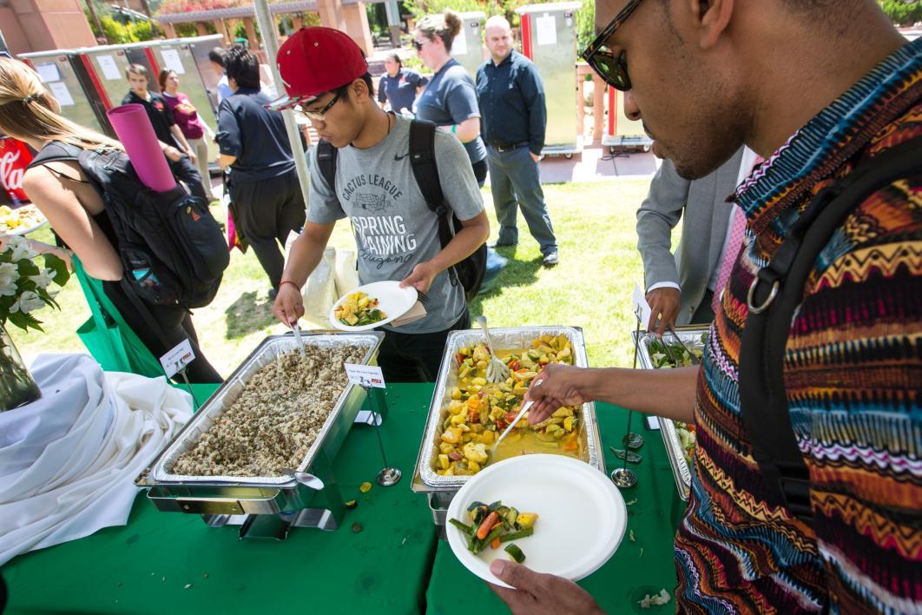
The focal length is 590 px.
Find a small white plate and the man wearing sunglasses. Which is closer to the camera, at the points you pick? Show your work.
Small white plate: at (558, 508), depth: about 87.7 cm
Man wearing sunglasses: at (378, 199), depth: about 130.5 cm
Compare the depths: 87.7 < 130.5
Closer to the camera: small white plate
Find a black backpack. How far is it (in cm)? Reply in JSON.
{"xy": [156, 233], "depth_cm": 147.4}
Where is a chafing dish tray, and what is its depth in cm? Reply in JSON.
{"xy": [266, 485], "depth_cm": 95.7}
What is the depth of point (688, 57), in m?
0.562
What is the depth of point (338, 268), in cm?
207.8
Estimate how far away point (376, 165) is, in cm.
129.1
